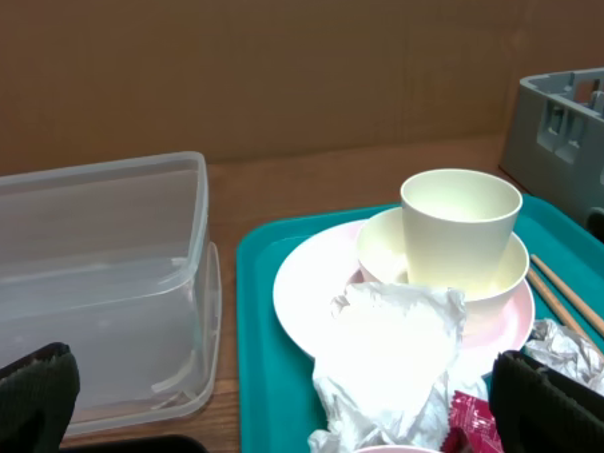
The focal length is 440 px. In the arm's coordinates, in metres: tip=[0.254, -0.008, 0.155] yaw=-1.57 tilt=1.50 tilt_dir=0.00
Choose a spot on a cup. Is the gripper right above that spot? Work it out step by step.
Cup: at (461, 203)
Going straight down, the gripper lands: below the image
Gap right in the image ≈ 0.121 m
Gap up in the image ≈ 0.210 m
Image right, in the arm's axes = (cos(yaw), sin(yaw)) = (cos(-1.57), sin(-1.57)) = (0.001, -1.000)
Image up, in the arm's axes = (-sin(yaw), cos(yaw)) = (1.000, 0.001)
Move = gap right × image right + gap up × image up = 0.121 × (0.001, -1.000) + 0.210 × (1.000, 0.001) = (0.210, -0.121) m
Target = tip + move = (0.254, -0.008) + (0.210, -0.121) = (0.464, -0.129) m
Distance to move = √(0.210² + (-0.121)²) = 0.242 m
Lined up (within 0.02 m)? 0.242 ≥ 0.02, so no
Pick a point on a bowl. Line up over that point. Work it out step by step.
Bowl: at (381, 250)
Going straight down, the gripper lands: below the image
Gap right in the image ≈ 0.069 m
Gap up in the image ≈ 0.232 m
Image right, in the arm's axes = (cos(yaw), sin(yaw)) = (cos(-1.57), sin(-1.57)) = (0.001, -1.000)
Image up, in the arm's axes = (-sin(yaw), cos(yaw)) = (1.000, 0.001)
Move = gap right × image right + gap up × image up = 0.069 × (0.001, -1.000) + 0.232 × (1.000, 0.001) = (0.232, -0.069) m
Target = tip + move = (0.254, -0.008) + (0.232, -0.069) = (0.486, -0.077) m
Distance to move = √(0.232² + (-0.069)²) = 0.242 m
Lined up before moving (within 0.02 m)? 0.242 ≥ 0.02, so no
